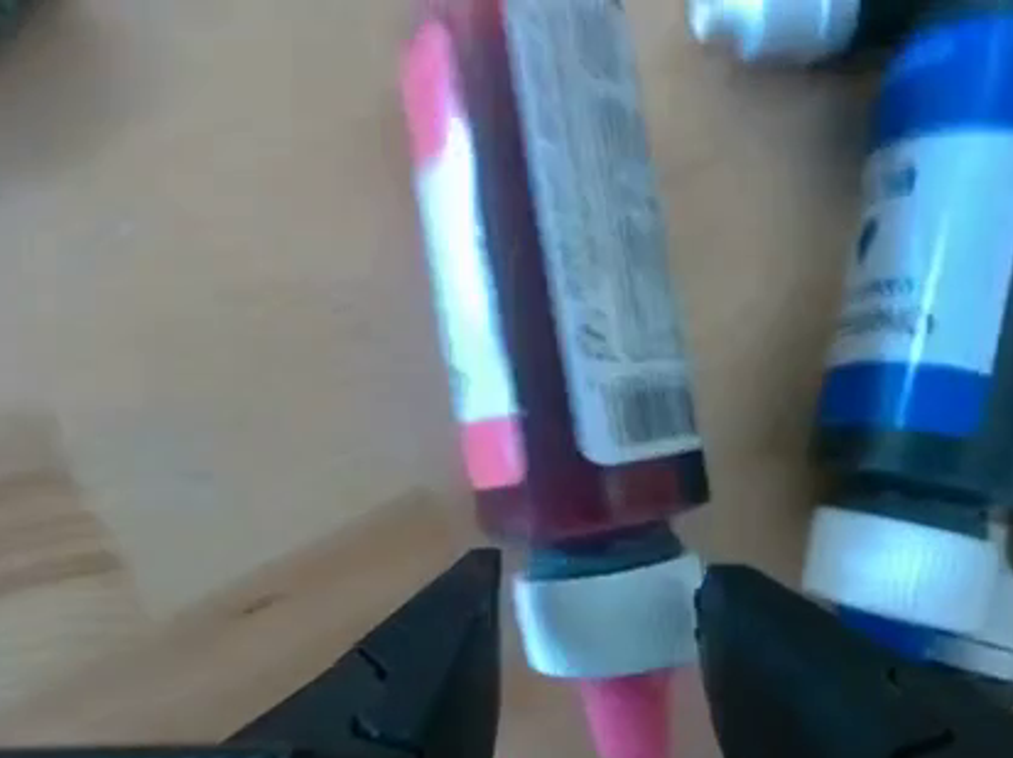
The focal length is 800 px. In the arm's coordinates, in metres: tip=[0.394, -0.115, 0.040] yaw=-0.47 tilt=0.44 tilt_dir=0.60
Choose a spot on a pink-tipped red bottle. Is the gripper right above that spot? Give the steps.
Pink-tipped red bottle: pixel (572, 403)
Where the gripper would land: (607, 588)
Gap right in the picture: about -0.005 m
Gap up in the picture: about 0.025 m
Picture right, in the arm's axes = (cos(yaw), sin(yaw)) = (cos(-0.47), sin(-0.47)) = (0.892, -0.453)
Picture up, in the arm's axes = (-sin(yaw), cos(yaw)) = (0.453, 0.892)
Move = gap right * picture right + gap up * picture up = -0.005 * (0.892, -0.453) + 0.025 * (0.453, 0.892) = (0.007, 0.025) m
Goal = tip + move = (0.394, -0.115) + (0.007, 0.025) = (0.401, -0.090) m
Distance to move = sqrt(0.007^2 + 0.025^2) = 0.026 m
Lined up (within 0.02 m)? 0.026 >= 0.02, so no
